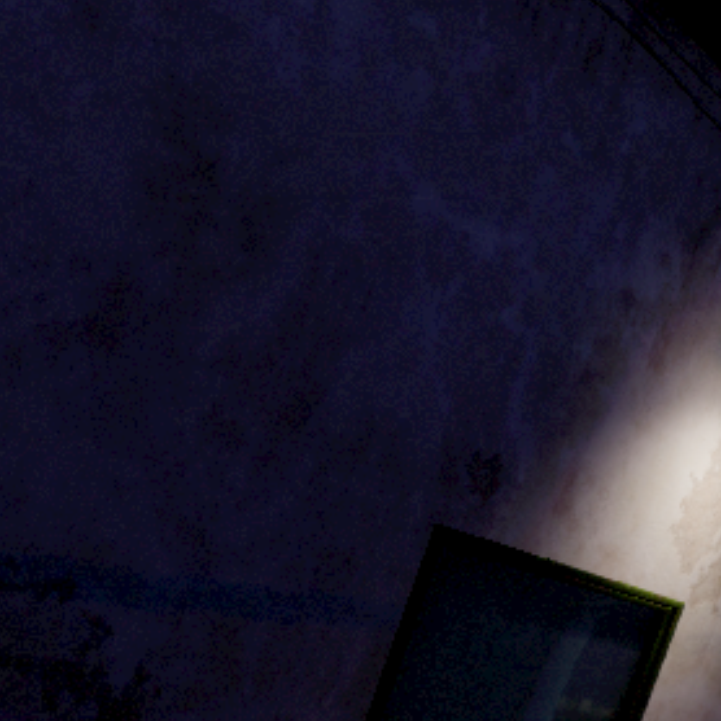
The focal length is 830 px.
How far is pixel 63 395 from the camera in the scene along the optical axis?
2.52 m

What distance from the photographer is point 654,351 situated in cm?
377

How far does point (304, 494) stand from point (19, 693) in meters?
1.10

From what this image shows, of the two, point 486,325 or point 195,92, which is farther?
point 486,325

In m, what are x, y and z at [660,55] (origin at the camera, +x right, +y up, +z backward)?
(1.23, 1.20, -3.57)

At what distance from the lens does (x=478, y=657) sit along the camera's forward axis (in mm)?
3469

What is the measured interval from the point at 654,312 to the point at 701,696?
2222mm

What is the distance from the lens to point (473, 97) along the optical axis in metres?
3.16

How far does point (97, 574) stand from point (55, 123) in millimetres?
1283

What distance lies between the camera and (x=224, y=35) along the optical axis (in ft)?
8.85

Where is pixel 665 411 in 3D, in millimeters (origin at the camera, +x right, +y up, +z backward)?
(1451, -245, -3848)

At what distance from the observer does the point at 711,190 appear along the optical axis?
3.85m

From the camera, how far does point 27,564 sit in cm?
249

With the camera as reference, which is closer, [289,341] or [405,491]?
[289,341]

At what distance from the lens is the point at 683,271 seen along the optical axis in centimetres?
381

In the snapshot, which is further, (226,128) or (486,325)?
(486,325)

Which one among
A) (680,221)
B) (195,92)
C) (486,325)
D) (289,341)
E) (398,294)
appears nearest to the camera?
(195,92)

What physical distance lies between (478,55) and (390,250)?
75cm

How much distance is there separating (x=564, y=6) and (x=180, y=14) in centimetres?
148

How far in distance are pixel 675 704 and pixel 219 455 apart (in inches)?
119

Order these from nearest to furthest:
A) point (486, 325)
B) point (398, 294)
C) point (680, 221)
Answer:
1. point (398, 294)
2. point (486, 325)
3. point (680, 221)

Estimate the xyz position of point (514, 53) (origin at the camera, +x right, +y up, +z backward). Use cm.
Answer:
(57, 107, -323)

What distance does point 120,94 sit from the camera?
2.56 metres
